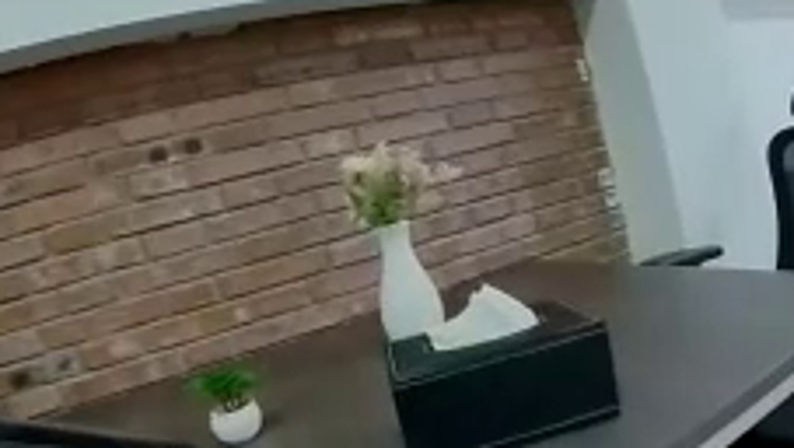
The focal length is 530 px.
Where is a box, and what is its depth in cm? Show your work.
Pixel: (550, 379)
Opposite edges: (395, 410), (611, 351)
Size in pixels = sqrt((611 - 395)**2 + (410 - 351)**2) = 224 px
Real size ~ 20.3 cm
Depth = focal length * real size / size in pixels = 530 * 20.3 / 224 = 48.0 cm
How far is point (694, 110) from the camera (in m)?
1.270
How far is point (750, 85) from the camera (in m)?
1.688
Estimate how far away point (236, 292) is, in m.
1.034
